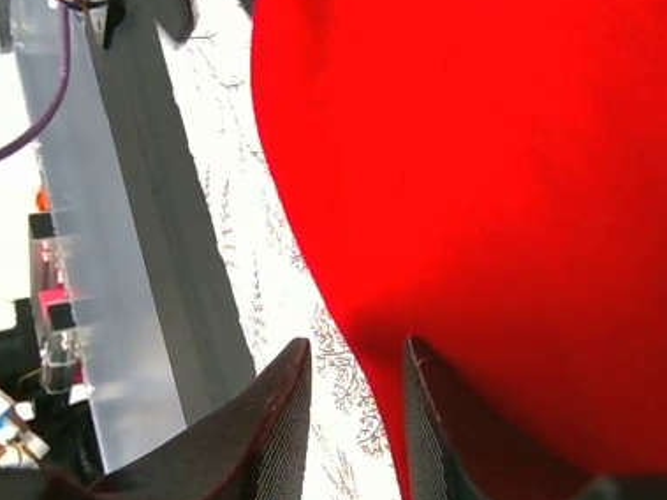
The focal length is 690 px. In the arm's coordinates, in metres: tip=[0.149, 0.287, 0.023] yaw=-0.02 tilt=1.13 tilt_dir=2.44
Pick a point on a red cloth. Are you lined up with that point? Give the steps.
Red cloth: at (592, 87)
Going straight down, the gripper lands at: (381, 346)
Offset right in the picture ≈ 0.048 m
Offset up in the picture ≈ 0.056 m
Picture right, in the arm's axes = (cos(yaw), sin(yaw)) = (cos(-0.02), sin(-0.02)) = (1.000, -0.020)
Picture up, in the arm's axes = (-sin(yaw), cos(yaw)) = (0.020, 1.000)
Move = offset right · picture right + offset up · picture up = 0.048 · (1.000, -0.020) + 0.056 · (0.020, 1.000) = (0.049, 0.055) m
New position = tip + move = (0.149, 0.287) + (0.049, 0.055) = (0.198, 0.342) m
Distance to move = √(0.049² + 0.055²) = 0.074 m
Lined up (within 0.02 m)? 0.074 ≥ 0.02, so no
